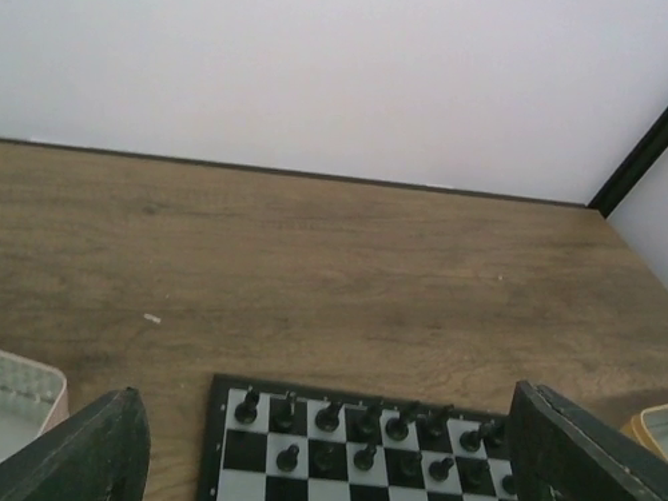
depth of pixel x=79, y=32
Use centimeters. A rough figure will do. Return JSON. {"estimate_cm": 53}
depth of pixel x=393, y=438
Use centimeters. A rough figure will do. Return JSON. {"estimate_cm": 43}
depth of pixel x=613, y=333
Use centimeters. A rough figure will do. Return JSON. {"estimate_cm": 66}
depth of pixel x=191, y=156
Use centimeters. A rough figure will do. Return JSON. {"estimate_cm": 67}
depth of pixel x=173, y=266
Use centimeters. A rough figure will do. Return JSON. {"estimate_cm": 51}
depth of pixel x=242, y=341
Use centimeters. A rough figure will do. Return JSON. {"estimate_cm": 48}
